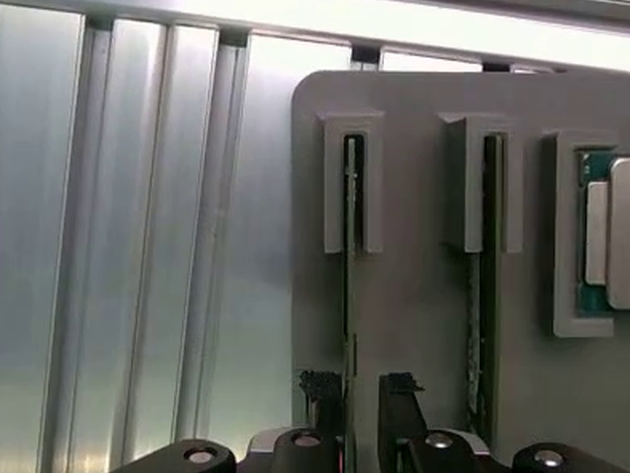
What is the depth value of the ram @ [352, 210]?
Along the camera's viewing axis, the ram @ [352, 210] is 6.3 in out.
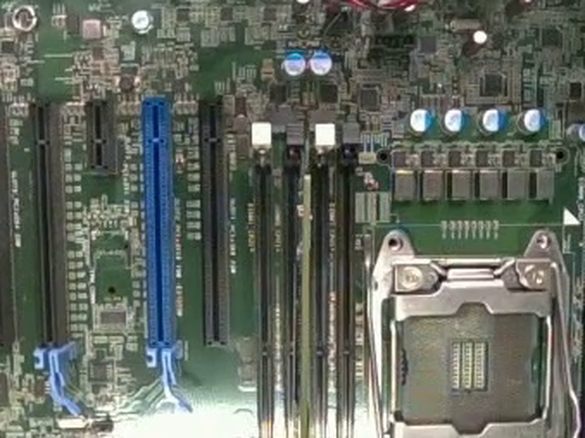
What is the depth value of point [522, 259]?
Along the camera's viewing axis, point [522, 259] is 10.1 in out.
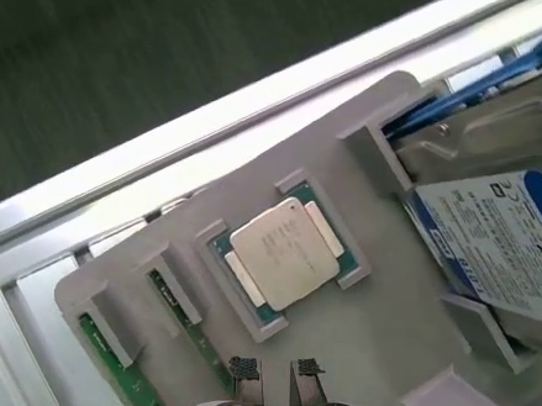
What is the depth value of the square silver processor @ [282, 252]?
Along the camera's viewing axis, the square silver processor @ [282, 252] is 8.8 in out.
